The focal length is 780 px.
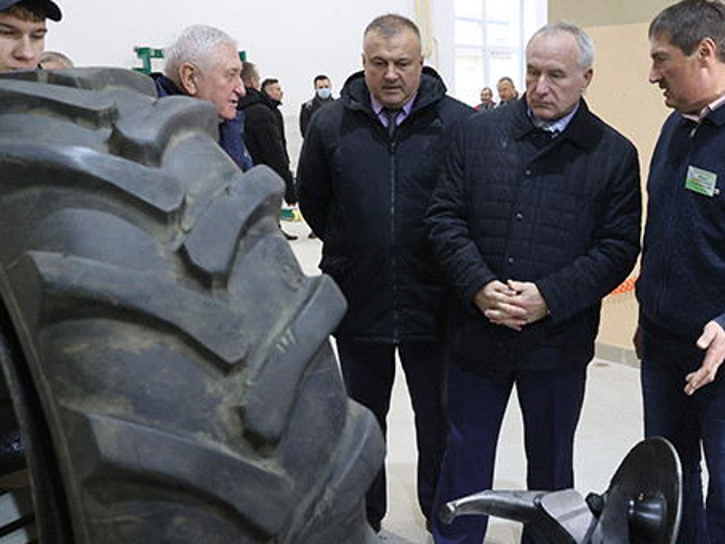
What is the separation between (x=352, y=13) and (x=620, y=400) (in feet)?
26.3

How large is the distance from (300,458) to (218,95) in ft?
6.46

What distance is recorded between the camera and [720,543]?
6.32 ft

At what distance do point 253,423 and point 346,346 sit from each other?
5.93 ft

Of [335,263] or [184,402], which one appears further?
[335,263]

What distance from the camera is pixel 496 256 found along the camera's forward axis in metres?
2.17

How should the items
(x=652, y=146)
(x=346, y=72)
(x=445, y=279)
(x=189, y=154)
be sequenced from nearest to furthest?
1. (x=189, y=154)
2. (x=445, y=279)
3. (x=652, y=146)
4. (x=346, y=72)

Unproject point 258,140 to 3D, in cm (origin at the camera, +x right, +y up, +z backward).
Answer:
(-91, 119, -720)

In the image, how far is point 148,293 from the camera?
725 millimetres

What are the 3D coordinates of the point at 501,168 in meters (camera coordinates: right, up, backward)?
(0.39, 0.29, -2.15)

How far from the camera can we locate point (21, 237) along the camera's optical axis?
765 millimetres

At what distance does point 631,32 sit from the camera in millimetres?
3959

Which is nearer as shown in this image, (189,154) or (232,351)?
(232,351)

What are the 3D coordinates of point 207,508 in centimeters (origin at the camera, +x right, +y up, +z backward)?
(-13, -20, -71)

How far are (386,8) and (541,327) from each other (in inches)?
372

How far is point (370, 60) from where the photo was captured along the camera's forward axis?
91.5 inches

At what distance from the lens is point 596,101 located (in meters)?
4.24

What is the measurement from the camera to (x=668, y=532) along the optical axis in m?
1.04

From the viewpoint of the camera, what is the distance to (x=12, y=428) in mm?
1053

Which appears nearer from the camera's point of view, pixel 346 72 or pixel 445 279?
pixel 445 279

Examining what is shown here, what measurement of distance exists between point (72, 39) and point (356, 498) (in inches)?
356

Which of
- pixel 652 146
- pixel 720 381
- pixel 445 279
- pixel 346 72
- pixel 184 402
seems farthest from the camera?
pixel 346 72

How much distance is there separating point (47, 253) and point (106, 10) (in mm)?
9047
